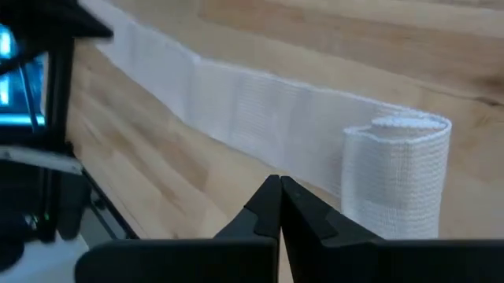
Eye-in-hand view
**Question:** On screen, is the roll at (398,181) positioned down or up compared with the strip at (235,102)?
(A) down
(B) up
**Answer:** A

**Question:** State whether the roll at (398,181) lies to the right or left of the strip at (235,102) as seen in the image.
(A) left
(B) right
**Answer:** B

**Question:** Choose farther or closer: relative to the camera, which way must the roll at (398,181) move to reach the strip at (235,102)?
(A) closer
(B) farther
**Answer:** B

